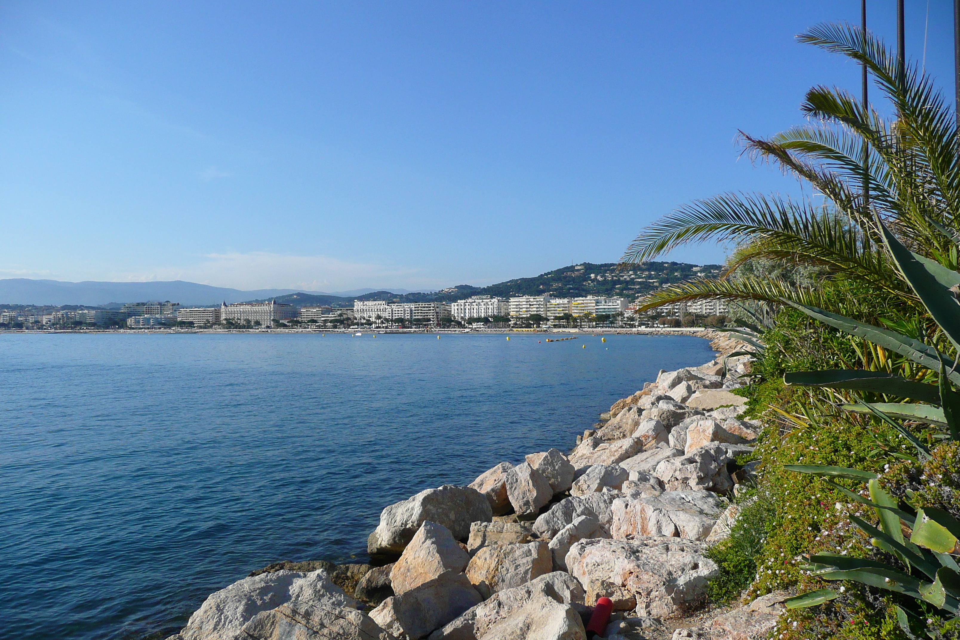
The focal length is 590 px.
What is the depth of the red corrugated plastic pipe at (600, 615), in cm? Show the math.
Edge pixels: (607, 597), (589, 639)
Actual size ≈ 39.1 cm
Size in the image = √((607 − 589)² + (639 − 597)²) = 46 px
Distance = focal length × actual size / size in the image = 590 × 39.1 / 46 = 501.5 cm
